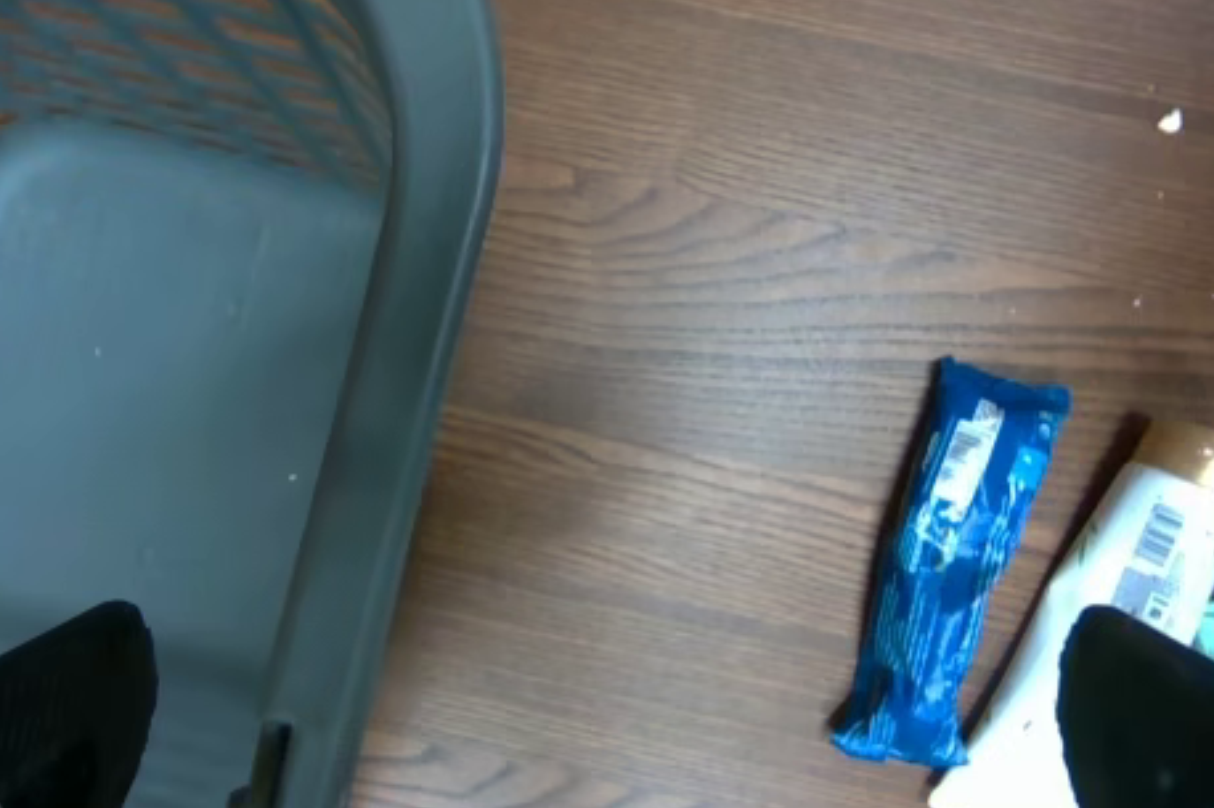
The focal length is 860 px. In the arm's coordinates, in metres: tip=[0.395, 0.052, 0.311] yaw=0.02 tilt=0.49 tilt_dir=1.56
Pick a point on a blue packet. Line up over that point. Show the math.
Blue packet: at (995, 417)
Where the gripper would land: (579, 442)
Offset right in the picture ≈ 0.186 m
Offset up in the picture ≈ 0.015 m
Picture right, in the arm's axes = (cos(yaw), sin(yaw)) = (cos(0.02), sin(0.02)) = (1.000, 0.020)
Picture up, in the arm's axes = (-sin(yaw), cos(yaw)) = (-0.020, 1.000)
Move = offset right × picture right + offset up × picture up = 0.186 × (1.000, 0.020) + 0.015 × (-0.020, 1.000) = (0.186, 0.019) m
Goal = tip + move = (0.395, 0.052) + (0.186, 0.019) = (0.581, 0.071) m
Length of the move = √(0.186² + 0.019²) = 0.187 m
Lined up already (within 0.02 m)? 0.187 ≥ 0.02, so no
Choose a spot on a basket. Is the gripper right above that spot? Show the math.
Basket: at (123, 86)
Where the gripper would land: (579, 442)
Offset right in the picture ≈ -0.177 m
Offset up in the picture ≈ 0.142 m
Picture right, in the arm's axes = (cos(yaw), sin(yaw)) = (cos(0.02), sin(0.02)) = (1.000, 0.020)
Picture up, in the arm's axes = (-sin(yaw), cos(yaw)) = (-0.020, 1.000)
Move = offset right × picture right + offset up × picture up = -0.177 × (1.000, 0.020) + 0.142 × (-0.020, 1.000) = (-0.180, 0.138) m
Goal = tip + move = (0.395, 0.052) + (-0.180, 0.138) = (0.215, 0.190) m
Length of the move = √((-0.180)² + 0.138²) = 0.227 m
Lined up (within 0.02 m)? 0.227 ≥ 0.02, so no
